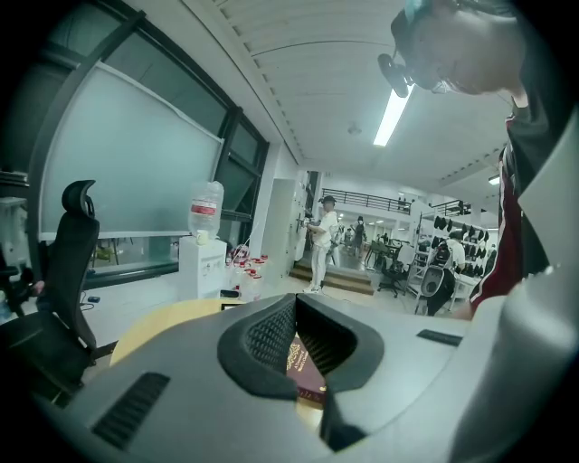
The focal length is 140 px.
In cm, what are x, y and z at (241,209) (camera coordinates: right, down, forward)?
(-90.3, -36.3, 234.3)

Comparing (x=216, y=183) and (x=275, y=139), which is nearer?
(x=216, y=183)

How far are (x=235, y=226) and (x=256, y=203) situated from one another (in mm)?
565

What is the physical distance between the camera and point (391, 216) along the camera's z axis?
4.645 meters

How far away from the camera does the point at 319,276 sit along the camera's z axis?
228.7cm

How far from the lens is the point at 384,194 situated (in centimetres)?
479.8

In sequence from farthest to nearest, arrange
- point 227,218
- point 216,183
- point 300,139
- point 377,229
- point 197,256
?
point 377,229
point 300,139
point 227,218
point 216,183
point 197,256

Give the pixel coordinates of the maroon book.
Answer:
[303, 362]

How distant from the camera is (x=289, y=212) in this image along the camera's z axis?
2.178m

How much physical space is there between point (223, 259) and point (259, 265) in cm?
79.8

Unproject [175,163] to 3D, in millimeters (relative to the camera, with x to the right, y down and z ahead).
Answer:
(-1134, -652, 1027)

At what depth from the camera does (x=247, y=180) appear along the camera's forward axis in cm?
222.1

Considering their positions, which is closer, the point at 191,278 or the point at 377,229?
the point at 191,278

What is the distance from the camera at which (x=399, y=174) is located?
104.86 inches

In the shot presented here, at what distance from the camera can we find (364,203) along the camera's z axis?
16.221 feet

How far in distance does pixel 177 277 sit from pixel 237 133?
2093 millimetres

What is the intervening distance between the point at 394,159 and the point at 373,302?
9.370 feet

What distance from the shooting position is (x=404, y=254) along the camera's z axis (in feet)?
8.311
